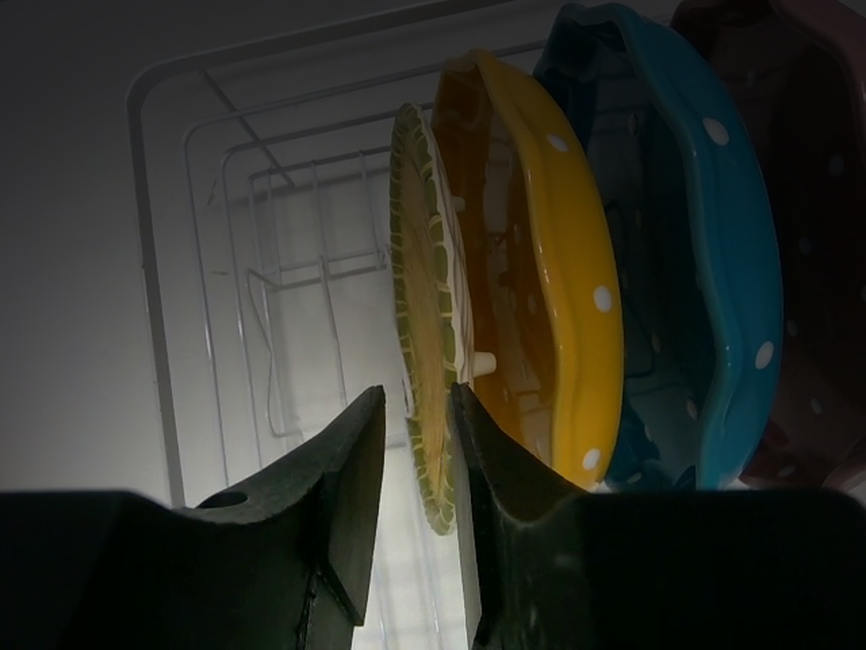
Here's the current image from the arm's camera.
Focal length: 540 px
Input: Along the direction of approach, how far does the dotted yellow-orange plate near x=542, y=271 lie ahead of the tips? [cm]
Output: approximately 1.6 cm
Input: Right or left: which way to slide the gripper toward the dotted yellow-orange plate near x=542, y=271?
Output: right
